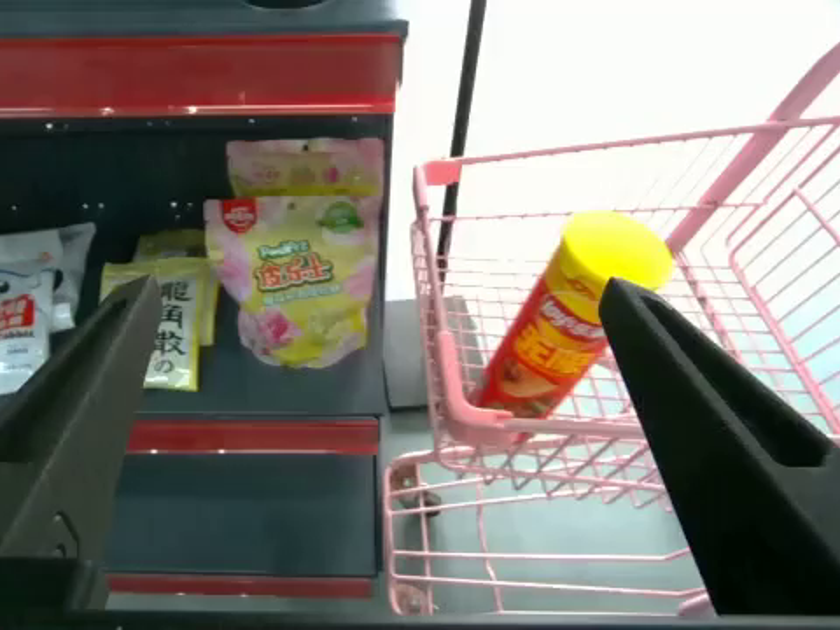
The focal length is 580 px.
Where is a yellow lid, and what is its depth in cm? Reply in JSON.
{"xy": [613, 247], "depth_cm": 35.3}
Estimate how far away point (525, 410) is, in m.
0.45
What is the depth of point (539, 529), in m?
1.05
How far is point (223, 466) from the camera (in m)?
1.00
